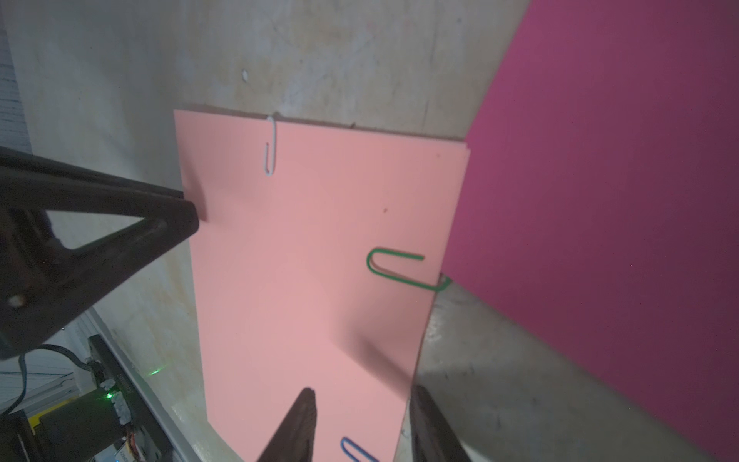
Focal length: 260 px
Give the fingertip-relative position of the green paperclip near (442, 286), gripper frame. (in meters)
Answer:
Getting the fingertips onto the green paperclip near (442, 286) requires moving 0.024 metres to the right, 0.041 metres up and 0.005 metres forward.
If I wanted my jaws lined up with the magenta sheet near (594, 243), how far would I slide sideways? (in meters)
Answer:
Lining my fingers up with the magenta sheet takes a sideways move of 0.052 metres to the right.
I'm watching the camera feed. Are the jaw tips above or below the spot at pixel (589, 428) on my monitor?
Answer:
In the shot, the jaw tips are above the spot at pixel (589, 428).
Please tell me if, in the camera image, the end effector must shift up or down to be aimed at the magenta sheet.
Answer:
In the wrist camera image, pointing straight at the magenta sheet requires the gripper to move up.
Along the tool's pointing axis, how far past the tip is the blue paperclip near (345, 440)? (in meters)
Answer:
The forward offset of the blue paperclip near (345, 440) from the gripper's fingertips along the gripper's pointing direction is 0.009 metres.
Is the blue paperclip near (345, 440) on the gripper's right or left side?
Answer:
To line up with the blue paperclip near (345, 440), the gripper must shift left.
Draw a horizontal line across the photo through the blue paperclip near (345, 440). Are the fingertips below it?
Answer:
No.
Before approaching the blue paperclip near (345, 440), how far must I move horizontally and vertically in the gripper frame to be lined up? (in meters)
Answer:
The sideways and vertical offset from the gripper's axis to the blue paperclip near (345, 440) is 0.010 metres to the left and 0.044 metres down.
